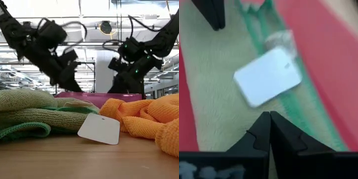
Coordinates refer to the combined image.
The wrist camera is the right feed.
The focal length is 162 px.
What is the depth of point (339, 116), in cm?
17.3
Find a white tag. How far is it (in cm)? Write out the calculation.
Pixel: (267, 76)
Edge pixels: (241, 91), (293, 61)
Apparent size = sqrt((293 - 241)^2 + (91 - 61)^2) = 60 px
Actual size: about 4.9 cm
Distance = focal length * actual size / apparent size = 162 * 4.9 / 60 = 13.2 cm
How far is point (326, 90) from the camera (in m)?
0.189
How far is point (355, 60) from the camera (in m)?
0.218
